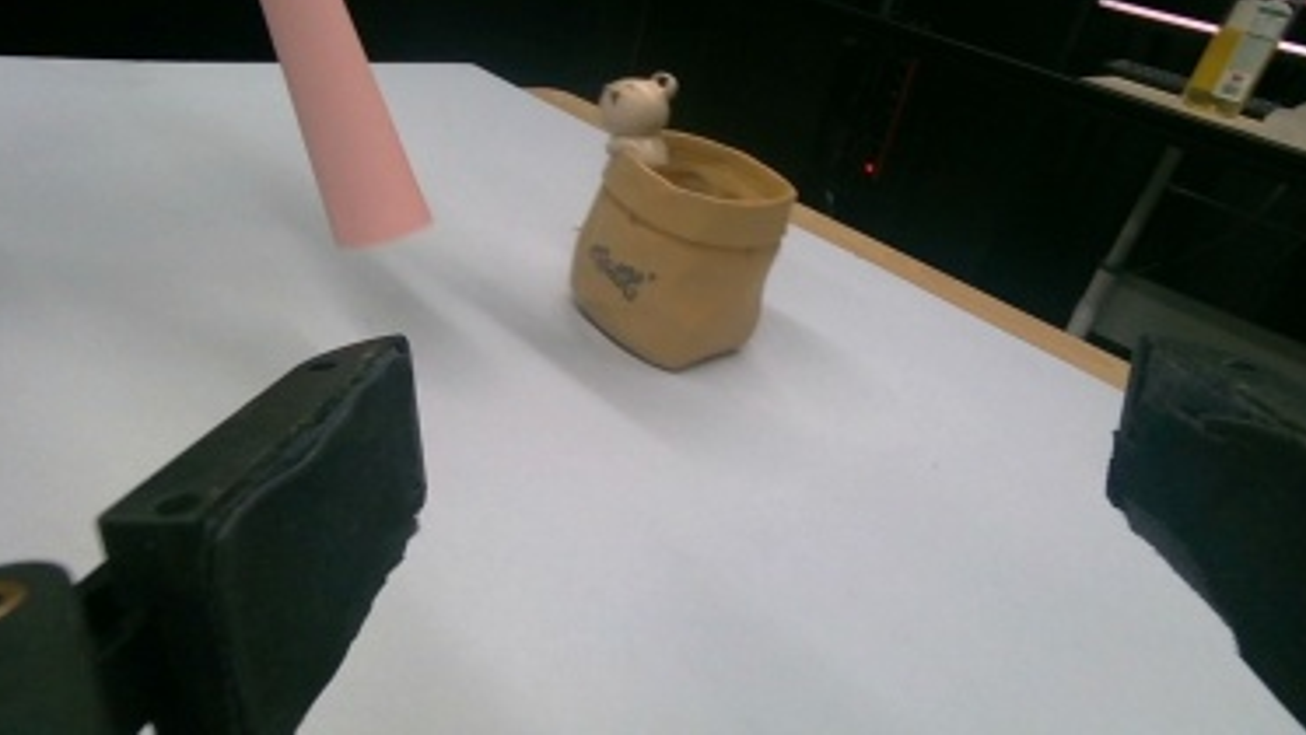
If a line-scan sensor read this frame column by column starting from the right edge, which would it capture first, the pouch located at (x=684, y=222) or the brush handle located at (x=376, y=208)? the pouch
If you widened the canvas to add room next to the pouch located at (x=684, y=222) on the side away from the brush handle located at (x=376, y=208), which edge would you extend, right or left? right
